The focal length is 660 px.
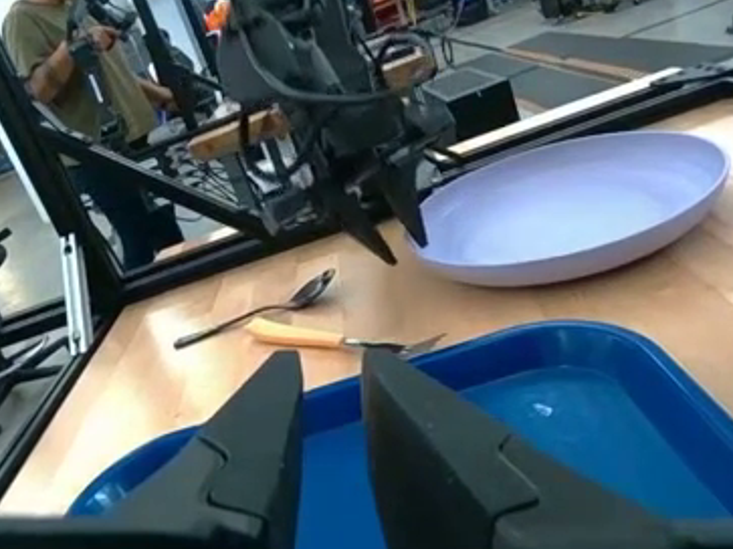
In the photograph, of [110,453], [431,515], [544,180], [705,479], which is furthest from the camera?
[544,180]

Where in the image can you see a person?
(59,41)

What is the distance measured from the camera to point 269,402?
0.081 metres

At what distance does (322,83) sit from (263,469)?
45.2 centimetres

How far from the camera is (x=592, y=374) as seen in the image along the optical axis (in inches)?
15.25

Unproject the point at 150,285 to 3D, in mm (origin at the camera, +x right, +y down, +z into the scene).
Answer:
(-263, 14, 765)

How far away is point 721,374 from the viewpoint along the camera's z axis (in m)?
0.365

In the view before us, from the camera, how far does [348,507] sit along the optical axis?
353mm

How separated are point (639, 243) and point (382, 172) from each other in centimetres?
19.6

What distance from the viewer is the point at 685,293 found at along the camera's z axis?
43.9cm

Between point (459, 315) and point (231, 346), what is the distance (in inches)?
8.21

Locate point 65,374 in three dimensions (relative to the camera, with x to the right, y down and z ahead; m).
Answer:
(-0.306, 0.102, 0.629)

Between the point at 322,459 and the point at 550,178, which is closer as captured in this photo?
the point at 322,459

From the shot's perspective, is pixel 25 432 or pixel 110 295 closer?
pixel 25 432

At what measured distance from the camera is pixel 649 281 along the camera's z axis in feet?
1.520

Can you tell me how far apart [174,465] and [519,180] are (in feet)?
2.065

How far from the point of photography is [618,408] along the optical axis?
0.359 m

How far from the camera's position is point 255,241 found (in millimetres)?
767
